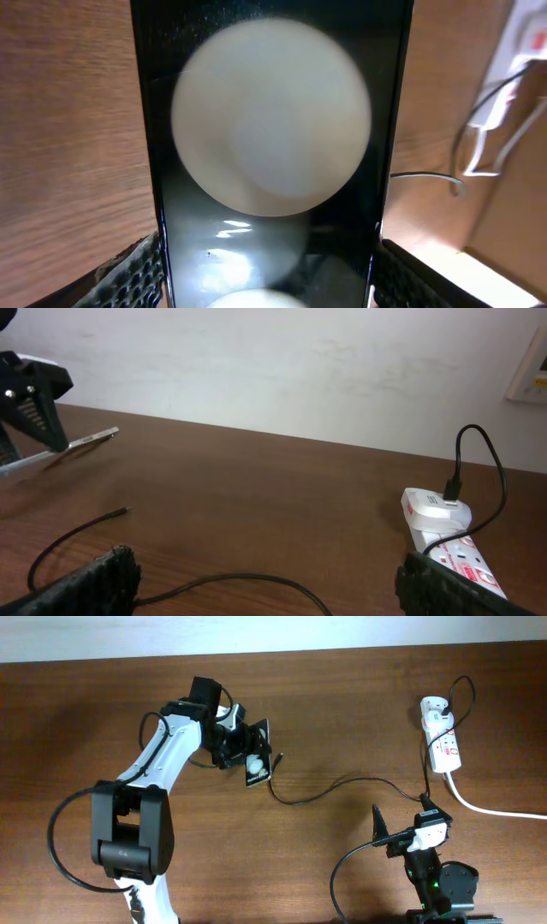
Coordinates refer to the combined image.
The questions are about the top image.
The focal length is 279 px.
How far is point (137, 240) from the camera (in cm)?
15.9
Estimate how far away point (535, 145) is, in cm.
65.8
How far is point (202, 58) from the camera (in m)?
0.070
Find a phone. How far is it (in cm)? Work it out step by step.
Position in the image: (273, 129)
Edge pixels: (148, 153), (390, 153)
Size in the image = 390 − 148 = 242 px
Real size ≈ 7.1 cm
Depth = focal length × real size ÷ size in the image = 279 × 7.1 ÷ 242 = 8.2 cm
